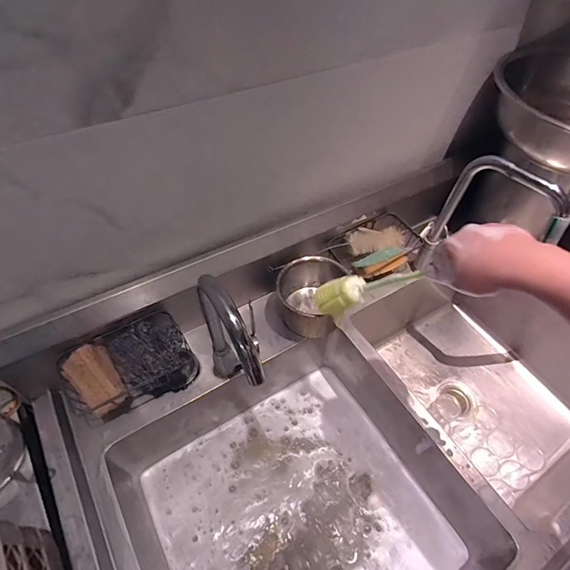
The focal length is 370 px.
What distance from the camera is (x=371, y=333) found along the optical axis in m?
1.163

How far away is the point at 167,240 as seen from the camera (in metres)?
0.664

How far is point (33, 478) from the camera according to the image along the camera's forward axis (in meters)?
0.619

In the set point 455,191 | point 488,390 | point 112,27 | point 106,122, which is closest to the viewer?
point 112,27

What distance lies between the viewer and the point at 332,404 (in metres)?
0.907

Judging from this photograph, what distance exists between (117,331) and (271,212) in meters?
0.380

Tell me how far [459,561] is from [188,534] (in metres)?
0.548

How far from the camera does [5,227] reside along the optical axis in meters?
0.509

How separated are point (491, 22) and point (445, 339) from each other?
32.11 inches

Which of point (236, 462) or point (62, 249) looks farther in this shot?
point (236, 462)

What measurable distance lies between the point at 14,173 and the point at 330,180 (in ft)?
1.834

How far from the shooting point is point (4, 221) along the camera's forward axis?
504 millimetres

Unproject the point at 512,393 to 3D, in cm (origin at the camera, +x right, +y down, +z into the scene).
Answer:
(67.5, 32.2, 103.3)

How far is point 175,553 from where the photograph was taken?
702 mm

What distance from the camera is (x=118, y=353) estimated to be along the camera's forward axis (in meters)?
0.666

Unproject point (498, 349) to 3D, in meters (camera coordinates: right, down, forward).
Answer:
(0.676, 0.203, 1.113)

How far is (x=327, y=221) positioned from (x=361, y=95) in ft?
0.855

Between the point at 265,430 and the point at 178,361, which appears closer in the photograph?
the point at 178,361

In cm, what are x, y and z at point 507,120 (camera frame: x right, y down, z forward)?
(49.5, -36.5, 80.9)

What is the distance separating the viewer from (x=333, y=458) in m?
0.817

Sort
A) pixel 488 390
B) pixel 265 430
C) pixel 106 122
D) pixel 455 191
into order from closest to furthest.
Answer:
pixel 106 122 → pixel 455 191 → pixel 265 430 → pixel 488 390

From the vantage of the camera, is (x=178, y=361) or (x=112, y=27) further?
(x=178, y=361)

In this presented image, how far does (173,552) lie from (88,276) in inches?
21.76
